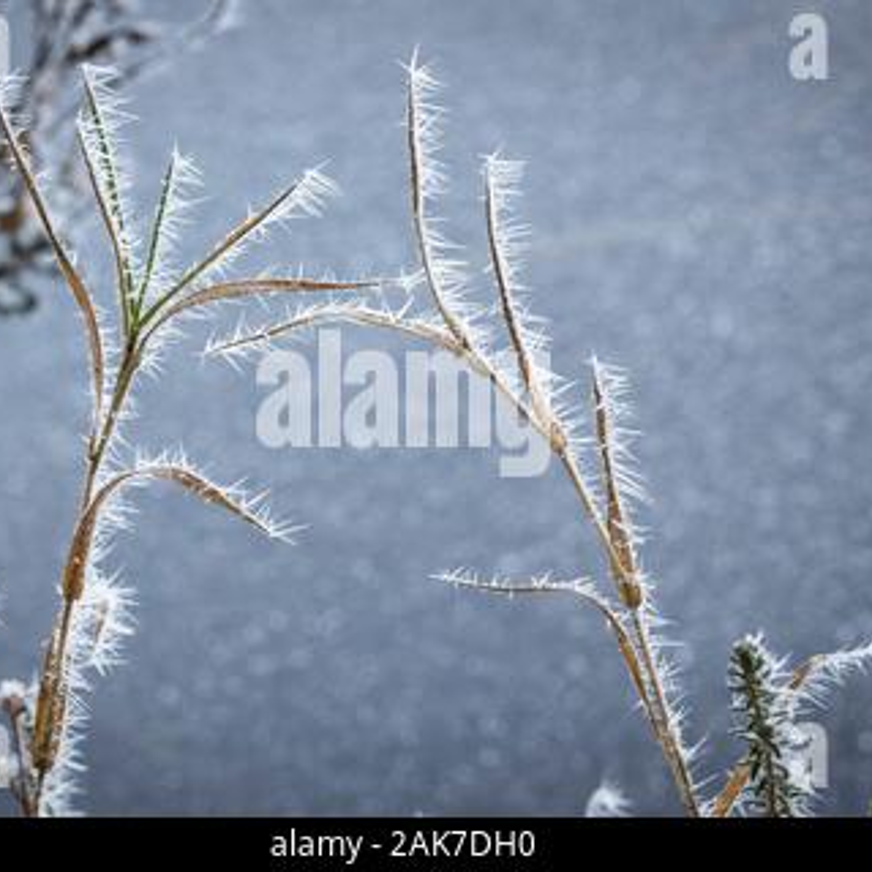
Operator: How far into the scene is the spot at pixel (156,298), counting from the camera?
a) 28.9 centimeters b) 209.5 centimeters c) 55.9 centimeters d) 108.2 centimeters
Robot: c
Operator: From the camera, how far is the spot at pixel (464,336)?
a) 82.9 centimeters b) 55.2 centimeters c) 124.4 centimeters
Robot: b
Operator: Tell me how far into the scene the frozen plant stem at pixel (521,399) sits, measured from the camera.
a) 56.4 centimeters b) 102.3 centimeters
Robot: a
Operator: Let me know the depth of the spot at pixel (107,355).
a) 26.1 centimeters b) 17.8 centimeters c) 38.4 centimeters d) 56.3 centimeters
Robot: d
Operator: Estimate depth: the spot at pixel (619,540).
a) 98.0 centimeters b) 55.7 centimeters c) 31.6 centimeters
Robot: b
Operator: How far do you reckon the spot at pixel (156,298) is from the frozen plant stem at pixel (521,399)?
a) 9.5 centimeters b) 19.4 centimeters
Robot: a
